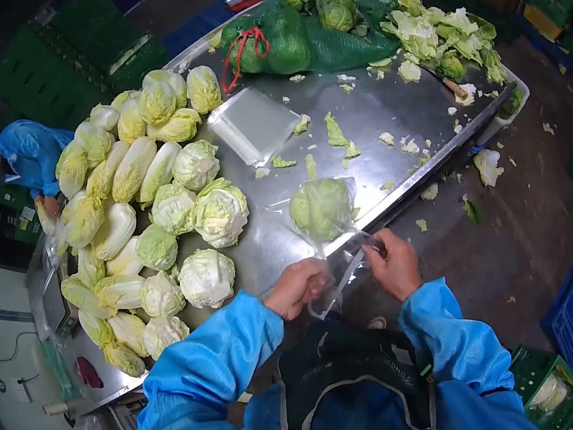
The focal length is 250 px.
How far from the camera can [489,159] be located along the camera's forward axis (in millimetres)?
1092

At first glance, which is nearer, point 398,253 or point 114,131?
point 398,253

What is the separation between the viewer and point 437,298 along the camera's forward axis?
285 millimetres

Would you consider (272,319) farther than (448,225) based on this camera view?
No

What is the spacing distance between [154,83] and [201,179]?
427mm

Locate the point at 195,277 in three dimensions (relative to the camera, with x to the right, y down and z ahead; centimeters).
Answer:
(-19.3, 13.2, 48.5)

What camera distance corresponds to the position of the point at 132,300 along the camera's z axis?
0.553 meters

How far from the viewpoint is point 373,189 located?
557 millimetres

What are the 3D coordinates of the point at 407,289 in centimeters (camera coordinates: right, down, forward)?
(17.0, 10.6, 30.6)

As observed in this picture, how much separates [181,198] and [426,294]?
0.565 m

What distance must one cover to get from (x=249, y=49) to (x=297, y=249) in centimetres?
61.5

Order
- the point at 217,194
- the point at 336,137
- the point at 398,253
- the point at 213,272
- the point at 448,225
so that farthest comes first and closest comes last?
the point at 448,225
the point at 336,137
the point at 217,194
the point at 213,272
the point at 398,253

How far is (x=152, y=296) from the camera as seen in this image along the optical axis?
20.48 inches

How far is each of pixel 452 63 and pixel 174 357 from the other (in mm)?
1048

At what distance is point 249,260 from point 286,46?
1.975 ft

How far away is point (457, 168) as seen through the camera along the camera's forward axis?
1153 mm

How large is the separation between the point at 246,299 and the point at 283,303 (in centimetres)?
5.4

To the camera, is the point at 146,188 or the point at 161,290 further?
the point at 146,188

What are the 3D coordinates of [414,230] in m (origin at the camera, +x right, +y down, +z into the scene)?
(0.683, 0.082, 1.192)

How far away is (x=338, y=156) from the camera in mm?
595

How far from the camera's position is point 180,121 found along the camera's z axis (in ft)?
2.194

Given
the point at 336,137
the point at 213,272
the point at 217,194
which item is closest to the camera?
the point at 213,272

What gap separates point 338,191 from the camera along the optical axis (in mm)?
473
